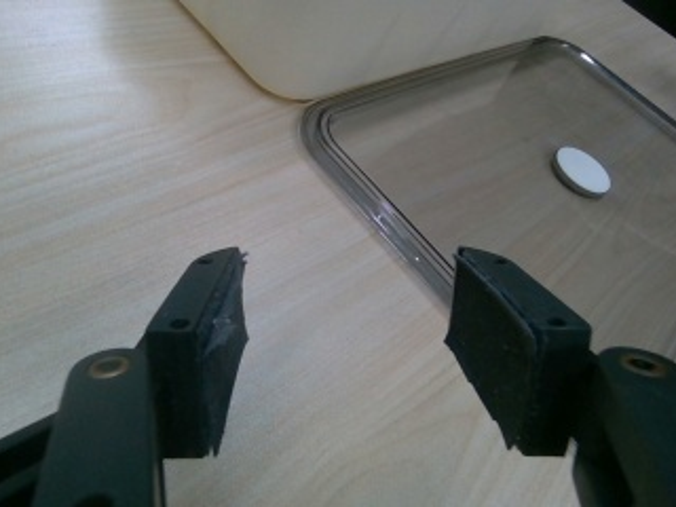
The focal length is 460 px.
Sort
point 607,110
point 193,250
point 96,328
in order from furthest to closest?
point 607,110, point 193,250, point 96,328

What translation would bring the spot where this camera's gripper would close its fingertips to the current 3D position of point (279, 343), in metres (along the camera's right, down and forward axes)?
(-0.021, 0.023, 0.041)

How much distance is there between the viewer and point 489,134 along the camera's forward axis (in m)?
0.274

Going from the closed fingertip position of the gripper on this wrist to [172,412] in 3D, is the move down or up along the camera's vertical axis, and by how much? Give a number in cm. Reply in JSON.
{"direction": "down", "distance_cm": 1.8}

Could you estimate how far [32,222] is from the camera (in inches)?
5.71

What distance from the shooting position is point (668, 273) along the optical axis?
0.850ft

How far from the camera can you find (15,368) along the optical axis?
121 millimetres

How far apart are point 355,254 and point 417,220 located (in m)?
0.040

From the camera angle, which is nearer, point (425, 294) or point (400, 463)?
point (400, 463)

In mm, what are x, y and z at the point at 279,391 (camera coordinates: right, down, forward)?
(-19, 44, 146)

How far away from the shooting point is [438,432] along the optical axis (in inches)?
6.22

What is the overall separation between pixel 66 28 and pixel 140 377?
0.669 feet

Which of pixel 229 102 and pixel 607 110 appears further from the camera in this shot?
pixel 607 110

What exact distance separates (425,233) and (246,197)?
0.266 feet

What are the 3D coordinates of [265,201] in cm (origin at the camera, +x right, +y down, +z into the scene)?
(-3.0, -2.1, 18.5)

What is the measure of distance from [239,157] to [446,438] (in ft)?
0.443

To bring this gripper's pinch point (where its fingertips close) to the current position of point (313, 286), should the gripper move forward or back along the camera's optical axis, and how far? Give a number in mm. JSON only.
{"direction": "forward", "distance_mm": 58}

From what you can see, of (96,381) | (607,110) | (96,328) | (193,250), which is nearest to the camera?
(96,381)

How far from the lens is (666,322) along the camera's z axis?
9.26 inches

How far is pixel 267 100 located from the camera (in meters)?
0.219

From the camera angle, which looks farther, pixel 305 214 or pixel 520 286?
pixel 305 214

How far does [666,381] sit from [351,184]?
6.13 inches

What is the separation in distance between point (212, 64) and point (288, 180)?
0.253 feet

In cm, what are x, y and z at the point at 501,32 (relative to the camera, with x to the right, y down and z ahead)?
(11.0, -14.9, 31.7)

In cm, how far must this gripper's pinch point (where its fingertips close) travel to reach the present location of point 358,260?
7.3

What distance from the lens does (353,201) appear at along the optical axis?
8.00 inches

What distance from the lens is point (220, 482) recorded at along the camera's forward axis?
126 millimetres
